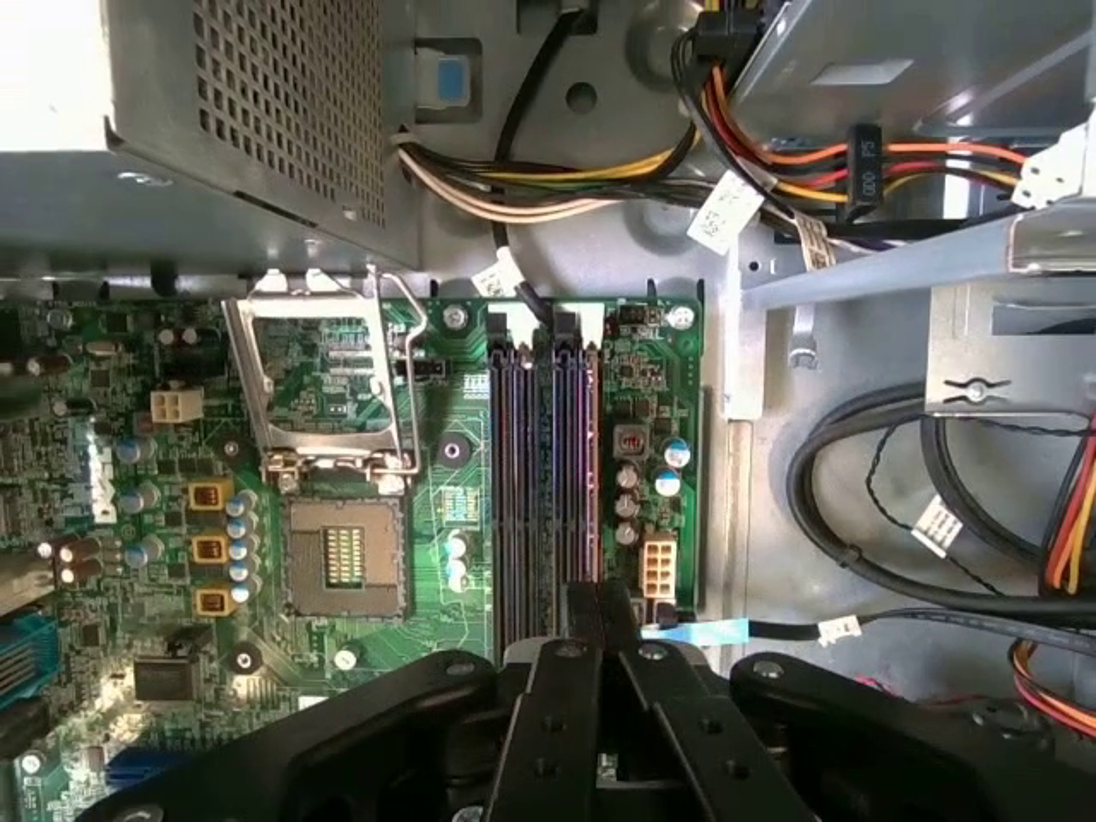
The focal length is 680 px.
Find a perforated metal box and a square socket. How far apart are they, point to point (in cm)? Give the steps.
Perforated metal box: at (259, 101), depth ≈ 11.1 cm
Square socket: at (343, 565), depth ≈ 22.9 cm
Offset across the image ≈ 10.4 cm
Depth offset = 22.9 - 11.1 = 11.8 cm
Straight-line distance = sqrt(offset across the image^2 + depth offset^2) = sqrt(10.4^2 + 11.8^2) = 15.7 cm
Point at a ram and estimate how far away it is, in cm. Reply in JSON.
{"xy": [591, 464], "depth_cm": 21.2}
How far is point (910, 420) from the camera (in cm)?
21.5
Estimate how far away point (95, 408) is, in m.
0.225
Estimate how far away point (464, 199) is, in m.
0.205
